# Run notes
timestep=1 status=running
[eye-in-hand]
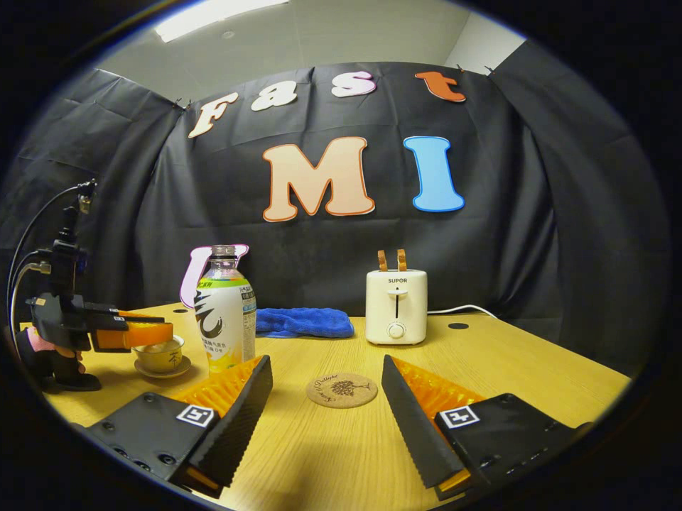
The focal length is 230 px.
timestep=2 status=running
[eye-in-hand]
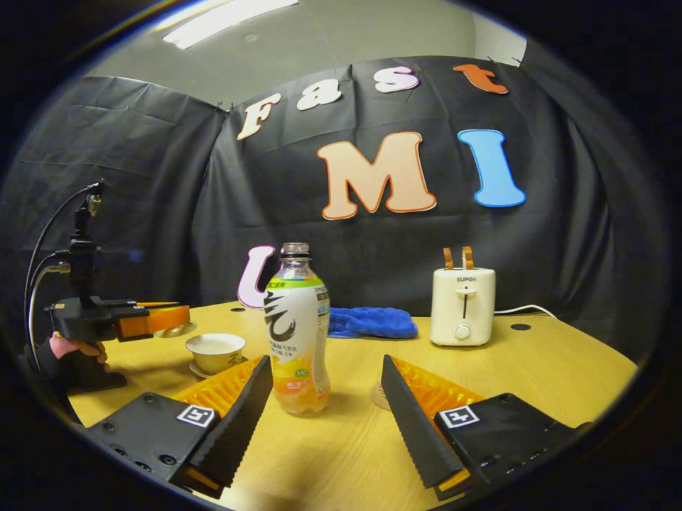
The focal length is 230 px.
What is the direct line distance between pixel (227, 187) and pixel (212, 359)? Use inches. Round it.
42
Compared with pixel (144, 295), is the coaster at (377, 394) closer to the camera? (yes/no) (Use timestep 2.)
yes
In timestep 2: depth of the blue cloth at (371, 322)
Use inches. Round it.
20
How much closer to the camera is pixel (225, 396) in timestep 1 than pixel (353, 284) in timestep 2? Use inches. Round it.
27
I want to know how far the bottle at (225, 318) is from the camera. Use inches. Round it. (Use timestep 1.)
7
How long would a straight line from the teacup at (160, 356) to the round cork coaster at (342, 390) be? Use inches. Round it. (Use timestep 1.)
10
